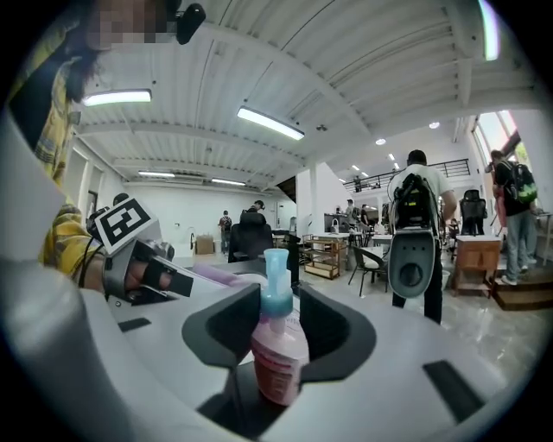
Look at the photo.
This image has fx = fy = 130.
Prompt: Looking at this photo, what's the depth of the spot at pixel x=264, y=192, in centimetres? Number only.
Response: 539.9

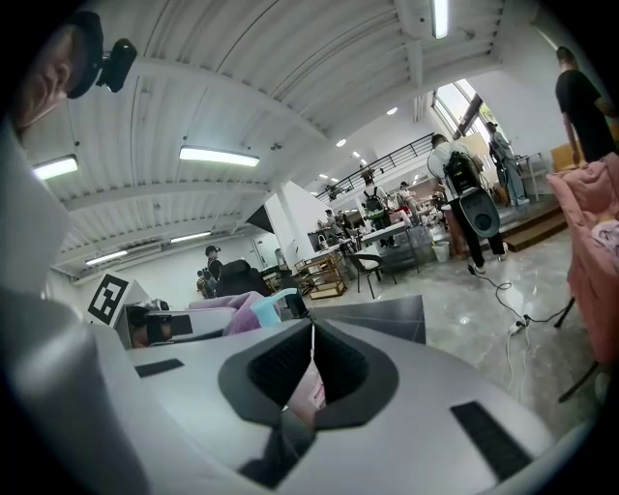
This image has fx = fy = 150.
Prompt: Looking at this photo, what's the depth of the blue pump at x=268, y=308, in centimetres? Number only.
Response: 11.3

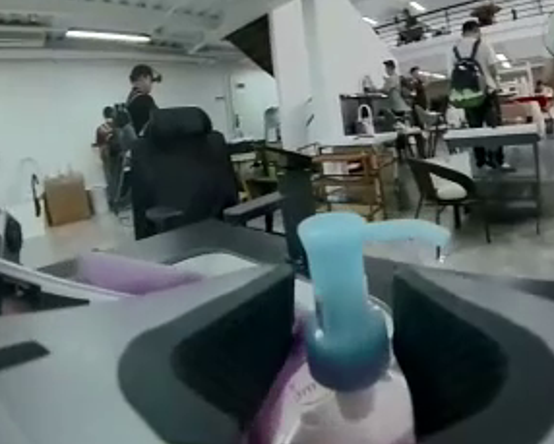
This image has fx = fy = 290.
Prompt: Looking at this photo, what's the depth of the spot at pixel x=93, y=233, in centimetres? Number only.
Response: 356.0

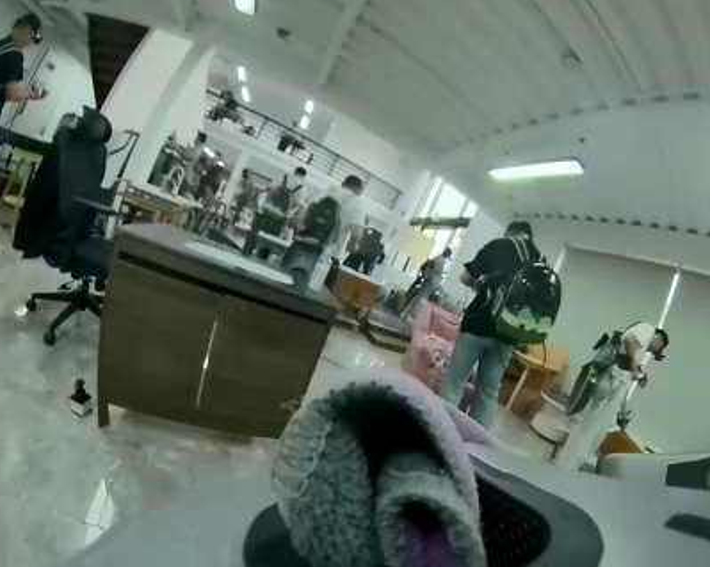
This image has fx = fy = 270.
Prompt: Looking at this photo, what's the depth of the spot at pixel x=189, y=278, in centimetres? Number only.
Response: 83.7

